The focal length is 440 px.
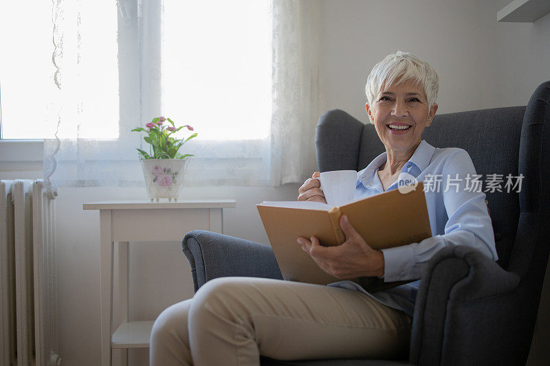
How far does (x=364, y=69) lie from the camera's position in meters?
1.85

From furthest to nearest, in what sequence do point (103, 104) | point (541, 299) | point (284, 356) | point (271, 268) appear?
point (103, 104) → point (541, 299) → point (271, 268) → point (284, 356)

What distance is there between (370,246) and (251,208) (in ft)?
3.34

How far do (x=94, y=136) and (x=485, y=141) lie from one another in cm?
139

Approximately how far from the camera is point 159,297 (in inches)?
72.7

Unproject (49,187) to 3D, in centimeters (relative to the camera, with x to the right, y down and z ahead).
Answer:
(-84, 2, 167)

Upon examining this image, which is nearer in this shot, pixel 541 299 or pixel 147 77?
pixel 541 299

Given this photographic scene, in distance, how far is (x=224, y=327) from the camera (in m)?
0.79

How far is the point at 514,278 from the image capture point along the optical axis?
896 mm

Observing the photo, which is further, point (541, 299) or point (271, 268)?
point (541, 299)

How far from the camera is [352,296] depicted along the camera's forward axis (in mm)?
903

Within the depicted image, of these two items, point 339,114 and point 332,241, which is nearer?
point 332,241

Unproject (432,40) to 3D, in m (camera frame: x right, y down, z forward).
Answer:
(0.65, -0.59, 1.84)

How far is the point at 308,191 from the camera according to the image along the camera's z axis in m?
1.25

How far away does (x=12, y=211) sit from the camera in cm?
167

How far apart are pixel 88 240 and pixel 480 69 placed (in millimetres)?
1770

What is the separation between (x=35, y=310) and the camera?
1607 mm

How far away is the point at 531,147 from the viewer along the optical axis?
105 centimetres

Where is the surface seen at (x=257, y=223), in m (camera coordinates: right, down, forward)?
(-0.07, 0.17, 1.86)

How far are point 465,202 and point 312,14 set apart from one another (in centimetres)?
115

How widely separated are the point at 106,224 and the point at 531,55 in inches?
62.8

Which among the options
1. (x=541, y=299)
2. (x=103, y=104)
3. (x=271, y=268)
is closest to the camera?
(x=271, y=268)

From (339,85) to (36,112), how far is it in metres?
1.30
